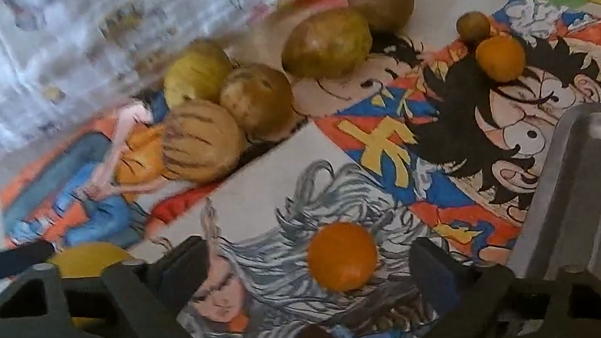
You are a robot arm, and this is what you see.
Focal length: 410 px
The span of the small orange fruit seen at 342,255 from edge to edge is 1.3 inches.
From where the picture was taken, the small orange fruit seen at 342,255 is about 7.2 inches away.
